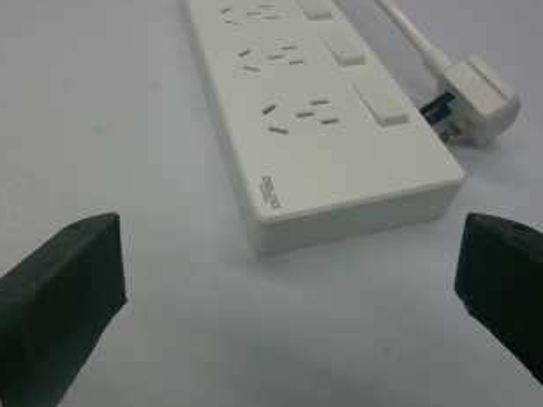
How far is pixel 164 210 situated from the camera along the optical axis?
0.161 m

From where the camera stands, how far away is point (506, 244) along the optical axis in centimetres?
8.2

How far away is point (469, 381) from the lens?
130 mm

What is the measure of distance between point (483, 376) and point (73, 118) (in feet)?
0.685

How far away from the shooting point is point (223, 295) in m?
0.141

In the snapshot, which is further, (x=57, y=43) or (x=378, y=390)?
(x=57, y=43)

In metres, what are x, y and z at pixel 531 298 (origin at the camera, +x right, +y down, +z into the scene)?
(0.051, 0.019, 0.076)

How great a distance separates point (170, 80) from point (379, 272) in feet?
0.500

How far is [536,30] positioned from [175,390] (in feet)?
1.060

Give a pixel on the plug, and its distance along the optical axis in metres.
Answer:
(476,99), 0.175 metres

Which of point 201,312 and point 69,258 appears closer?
point 69,258

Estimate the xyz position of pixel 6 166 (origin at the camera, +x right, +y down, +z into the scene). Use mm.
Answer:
(-121, -17, 168)

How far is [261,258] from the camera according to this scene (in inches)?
5.97

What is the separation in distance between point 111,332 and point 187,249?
1.60 inches

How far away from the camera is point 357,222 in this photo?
15.1 centimetres

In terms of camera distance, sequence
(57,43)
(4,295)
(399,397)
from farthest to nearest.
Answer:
(57,43) → (399,397) → (4,295)

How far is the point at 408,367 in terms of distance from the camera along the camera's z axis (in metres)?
0.131

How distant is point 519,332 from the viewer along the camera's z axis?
0.262 ft
